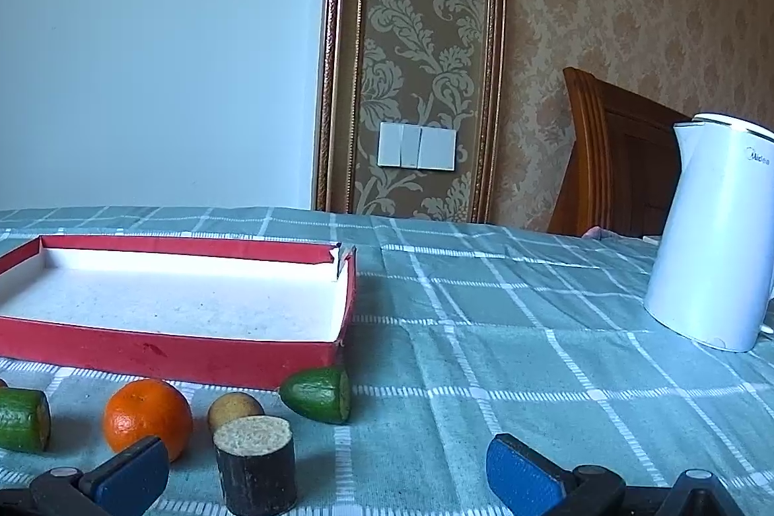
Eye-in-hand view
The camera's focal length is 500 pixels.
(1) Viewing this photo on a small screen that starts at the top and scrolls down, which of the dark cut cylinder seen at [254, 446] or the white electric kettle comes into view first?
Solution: the white electric kettle
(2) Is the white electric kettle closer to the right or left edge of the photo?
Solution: right
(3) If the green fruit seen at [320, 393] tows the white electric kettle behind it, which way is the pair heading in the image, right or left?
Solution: left
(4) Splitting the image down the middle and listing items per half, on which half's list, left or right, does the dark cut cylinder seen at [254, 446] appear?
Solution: left
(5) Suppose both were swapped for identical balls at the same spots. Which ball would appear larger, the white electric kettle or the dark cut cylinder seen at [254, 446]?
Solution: the dark cut cylinder
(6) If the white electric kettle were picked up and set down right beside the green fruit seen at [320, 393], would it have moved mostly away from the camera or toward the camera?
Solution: toward the camera
